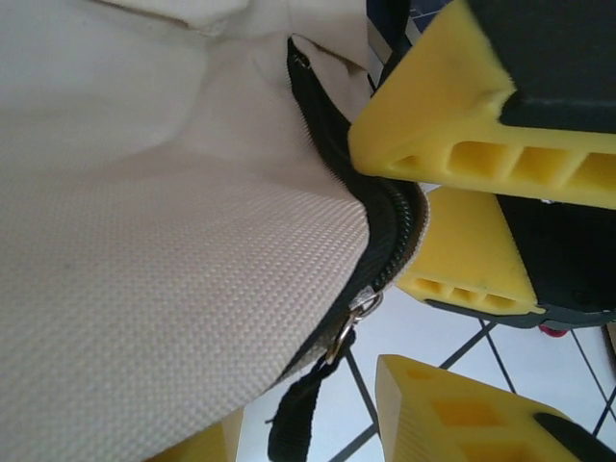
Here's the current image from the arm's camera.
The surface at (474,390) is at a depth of 72 mm.
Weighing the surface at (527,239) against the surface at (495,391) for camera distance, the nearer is the surface at (495,391).
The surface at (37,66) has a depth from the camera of 109 mm.
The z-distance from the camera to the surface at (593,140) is 66 mm.
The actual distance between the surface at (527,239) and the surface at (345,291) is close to 91 mm.
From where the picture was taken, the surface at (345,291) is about 74 mm away.
